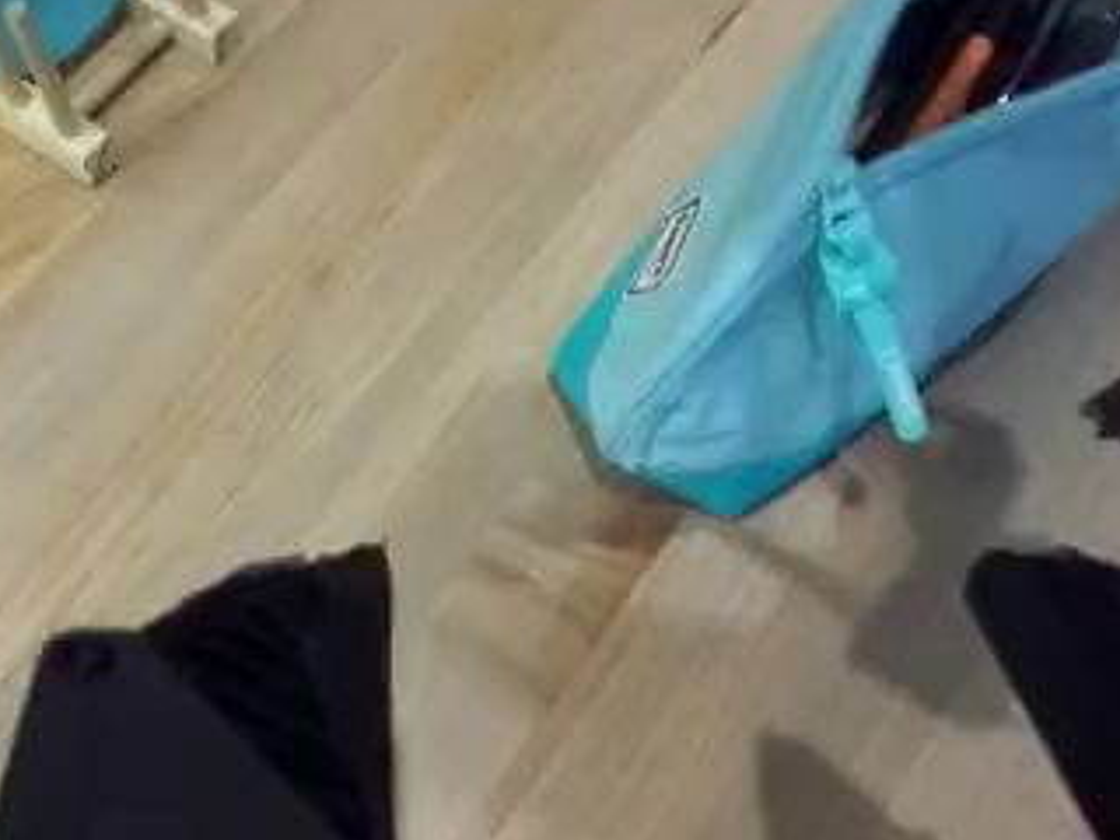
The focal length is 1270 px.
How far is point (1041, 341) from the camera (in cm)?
40.5
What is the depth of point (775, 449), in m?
0.37
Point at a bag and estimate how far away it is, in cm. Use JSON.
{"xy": [820, 267], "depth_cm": 33.2}
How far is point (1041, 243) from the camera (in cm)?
36.2
